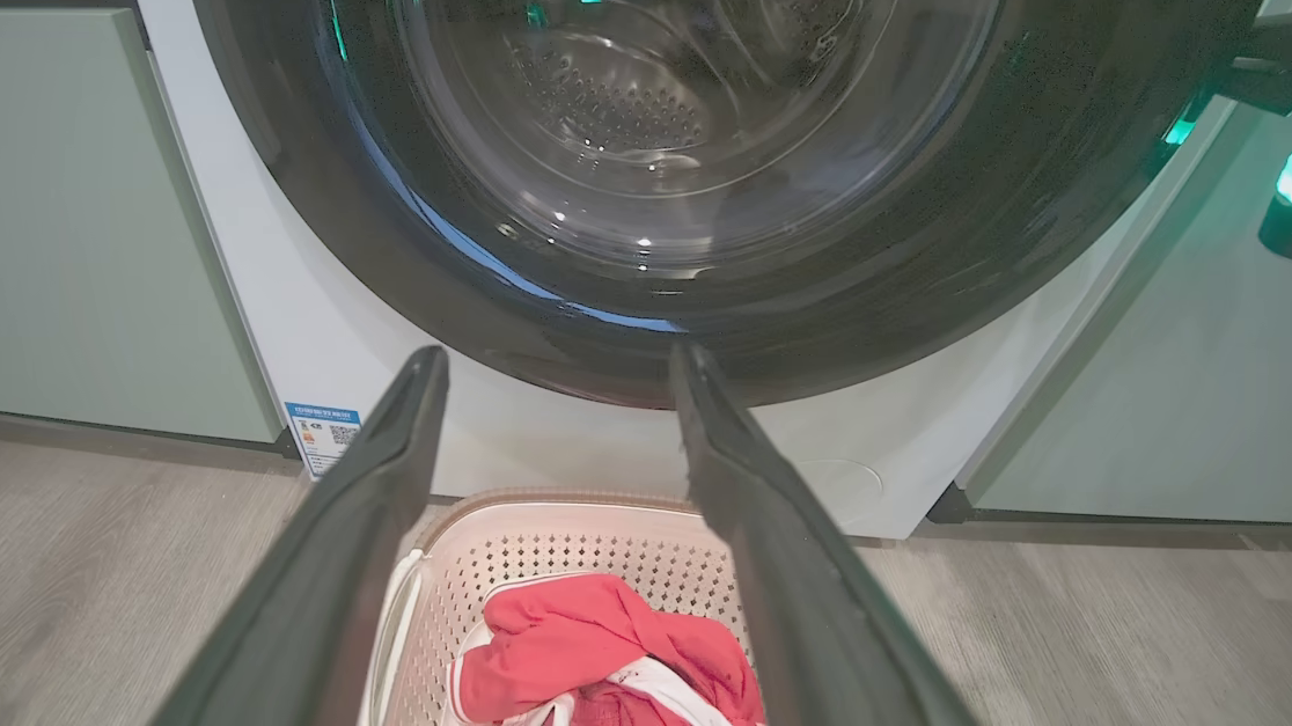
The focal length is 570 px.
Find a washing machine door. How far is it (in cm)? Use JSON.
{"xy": [357, 182], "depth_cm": 33.9}
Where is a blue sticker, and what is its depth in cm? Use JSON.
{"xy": [323, 437], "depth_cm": 53.2}
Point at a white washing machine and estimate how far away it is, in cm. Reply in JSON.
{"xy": [300, 334], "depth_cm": 45.3}
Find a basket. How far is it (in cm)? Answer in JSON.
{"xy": [556, 552], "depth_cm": 45.8}
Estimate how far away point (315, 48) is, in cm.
30.3
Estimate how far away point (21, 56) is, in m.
0.334
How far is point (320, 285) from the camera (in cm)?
42.1
